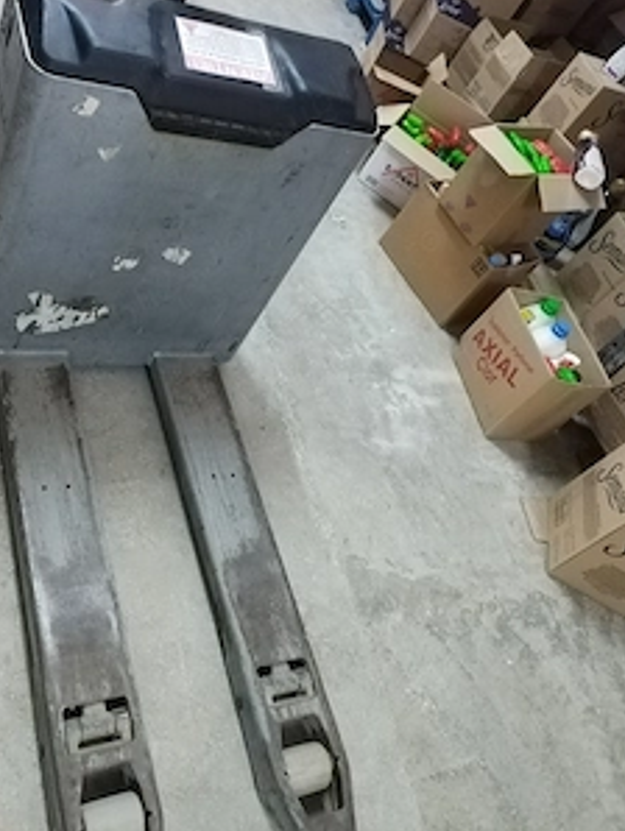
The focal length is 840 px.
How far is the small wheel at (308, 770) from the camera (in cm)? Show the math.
Endpoints: (303, 743), (317, 794)
Physical size ≈ 10.1 cm
Size in pixels = √((317 − 303)² + (794 − 743)²) = 53 px
Distance from the camera = focal length × physical size ÷ size in pixels = 840 × 10.1 ÷ 53 = 160.1 cm
